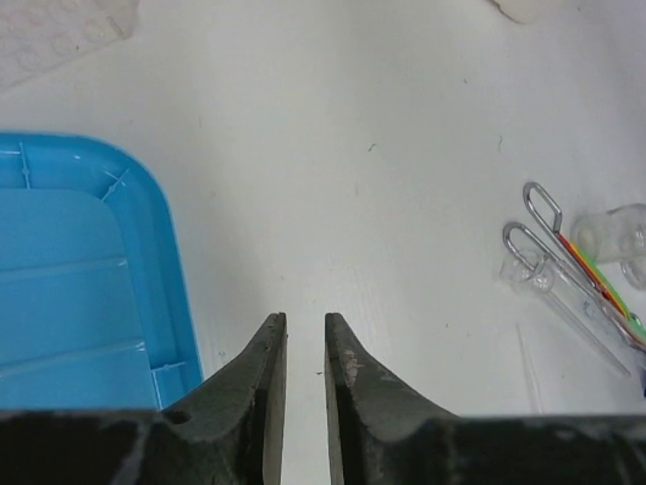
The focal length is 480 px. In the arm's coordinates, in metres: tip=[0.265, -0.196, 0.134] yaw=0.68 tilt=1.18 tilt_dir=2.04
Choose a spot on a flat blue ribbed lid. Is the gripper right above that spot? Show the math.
Flat blue ribbed lid: at (23, 275)
Spot straight below the gripper: (200, 349)
Error right in the image ≈ -0.085 m
Error up in the image ≈ 0.030 m
Image right, in the arm's axes = (cos(yaw), sin(yaw)) = (cos(0.68), sin(0.68)) = (0.778, 0.629)
Image up, in the arm's axes = (-sin(yaw), cos(yaw)) = (-0.629, 0.778)
Move = error right × image right + error up × image up = -0.085 × (0.778, 0.629) + 0.030 × (-0.629, 0.778) = (-0.085, -0.030) m
Goal = tip + move = (0.265, -0.196) + (-0.085, -0.030) = (0.180, -0.226) m
Distance to move = √((-0.085)² + (-0.030)²) = 0.090 m
Lined up (within 0.02 m)? 0.090 ≥ 0.02, so no
